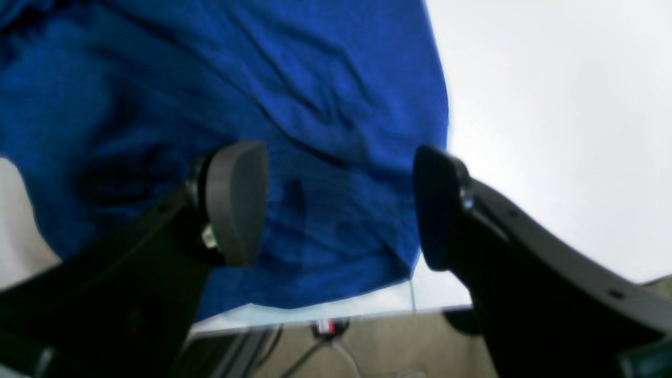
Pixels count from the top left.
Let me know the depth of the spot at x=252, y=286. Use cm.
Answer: 21.0 centimeters
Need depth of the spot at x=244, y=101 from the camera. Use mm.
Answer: 199 millimeters
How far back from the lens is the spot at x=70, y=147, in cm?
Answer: 19.3 centimeters
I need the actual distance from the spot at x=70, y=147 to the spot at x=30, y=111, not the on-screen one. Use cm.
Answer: 3.5 centimeters
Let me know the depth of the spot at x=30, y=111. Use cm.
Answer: 18.9 centimeters
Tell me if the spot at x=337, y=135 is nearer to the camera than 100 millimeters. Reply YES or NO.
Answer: NO
